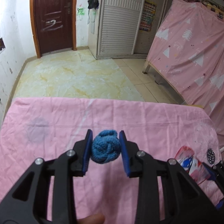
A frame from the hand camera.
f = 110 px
Straight-line distance, the blue knotted yarn ball at (105, 146) to the tiled floor at (78, 77): 58.7 inches.
The pink-covered table at (52, 120) and point (100, 125) are 3.5 inches apart.
The blue knotted yarn ball at (105, 146) lies at roughly 3.8 inches from the camera.
Seen from the camera, the pink-covered table at (52, 120) lies at a depth of 6.8 inches.
